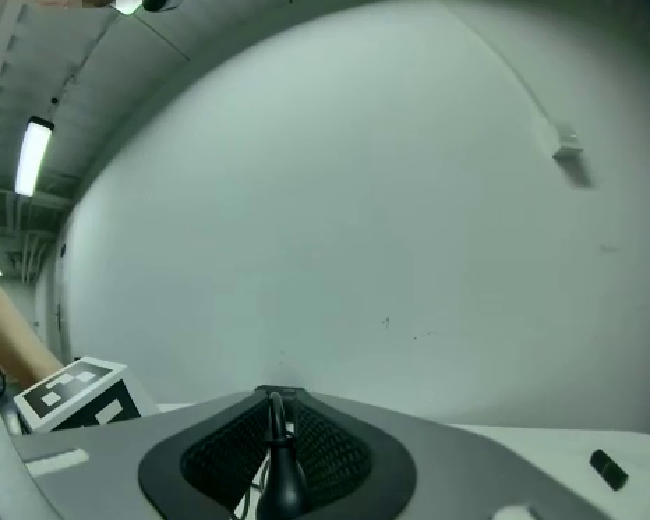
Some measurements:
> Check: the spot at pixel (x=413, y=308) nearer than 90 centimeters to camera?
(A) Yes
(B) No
A
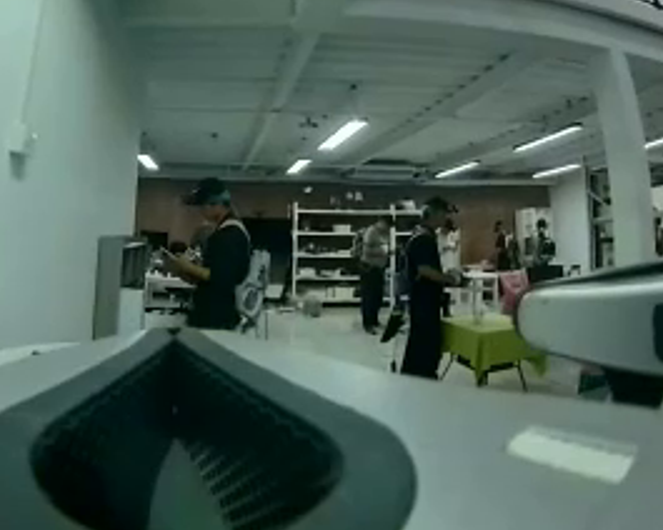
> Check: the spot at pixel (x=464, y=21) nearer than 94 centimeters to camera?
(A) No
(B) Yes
A
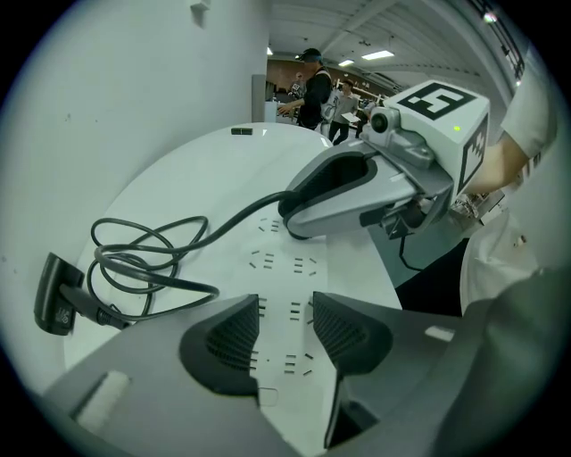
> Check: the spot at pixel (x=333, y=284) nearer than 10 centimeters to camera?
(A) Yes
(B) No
B
